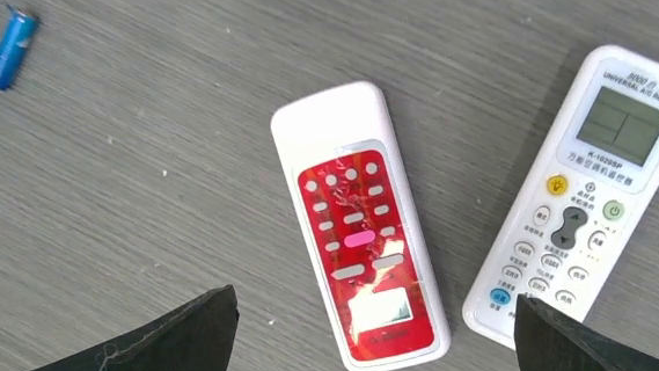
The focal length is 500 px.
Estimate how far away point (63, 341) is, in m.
0.287
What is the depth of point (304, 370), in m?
0.265
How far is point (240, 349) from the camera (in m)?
0.269
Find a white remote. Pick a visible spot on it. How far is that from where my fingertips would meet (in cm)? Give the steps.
Where the fingertips would meet: at (372, 304), depth ≈ 14.9 cm
White remote: at (634, 101), depth ≈ 19.7 cm
Ahead = object depth - fingertip depth = 19.7 - 14.9 = 4.8 cm
Right of the fingertips ≈ 10.3 cm
Down from the fingertips ≈ -7.5 cm
Straight-line distance = sqrt(ahead^2 + right^2 + down^2) = sqrt(4.8^2 + 10.3^2 + (-7.5)^2) = 13.6 cm
